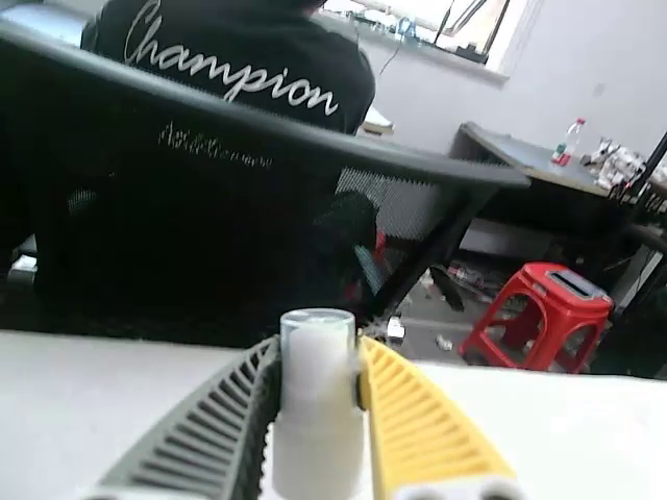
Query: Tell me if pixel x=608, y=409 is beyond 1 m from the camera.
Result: No.
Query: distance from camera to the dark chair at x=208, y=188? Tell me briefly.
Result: Roughly 0.46 m.
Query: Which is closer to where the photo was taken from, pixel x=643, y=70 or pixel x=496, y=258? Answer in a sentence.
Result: Pixel x=643, y=70 is closest.
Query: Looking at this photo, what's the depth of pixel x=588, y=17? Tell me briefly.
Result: Maybe 2.01 m.
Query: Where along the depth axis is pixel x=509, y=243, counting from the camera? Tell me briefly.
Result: Estimated at 2.56 m.
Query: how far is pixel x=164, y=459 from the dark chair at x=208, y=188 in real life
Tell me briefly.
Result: Best guess: 0.41 m.
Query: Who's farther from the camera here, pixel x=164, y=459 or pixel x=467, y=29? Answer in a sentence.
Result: I think pixel x=467, y=29.
